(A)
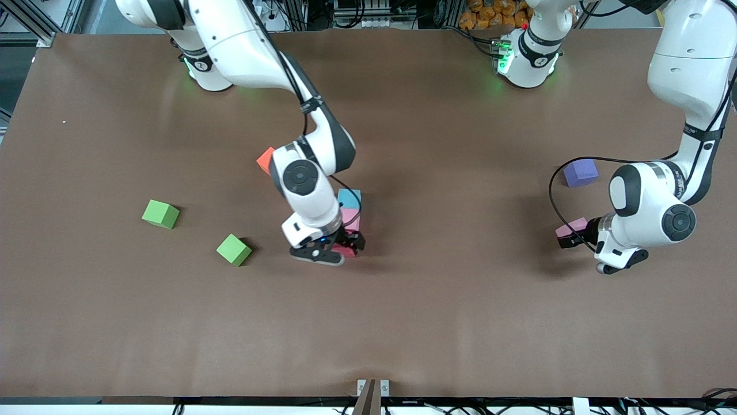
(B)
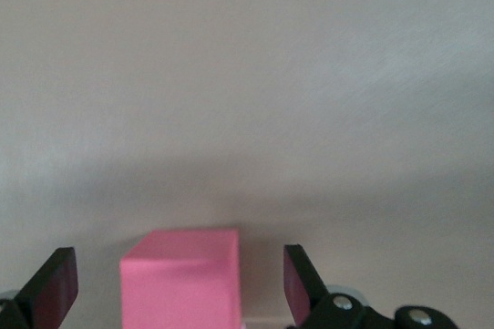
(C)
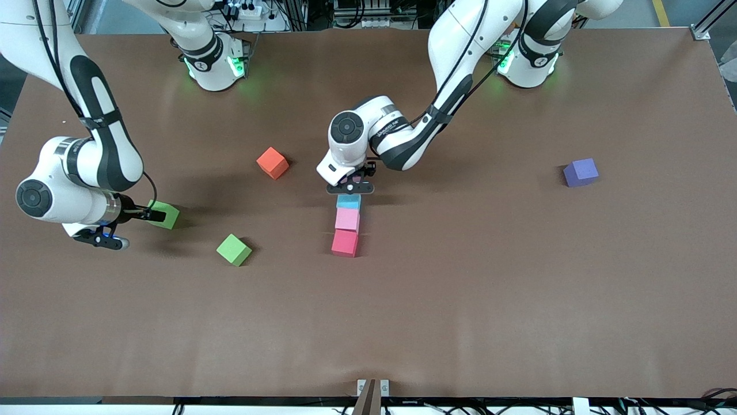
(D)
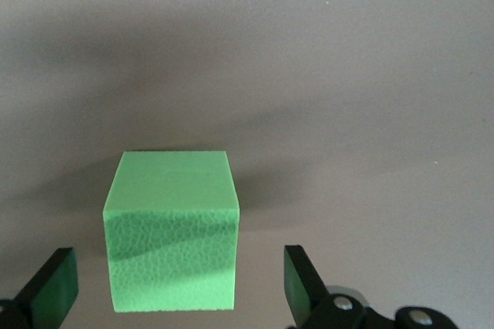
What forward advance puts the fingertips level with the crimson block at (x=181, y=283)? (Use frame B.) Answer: 0.010 m.
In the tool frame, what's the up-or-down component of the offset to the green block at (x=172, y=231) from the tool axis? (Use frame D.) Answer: Up by 0.011 m.
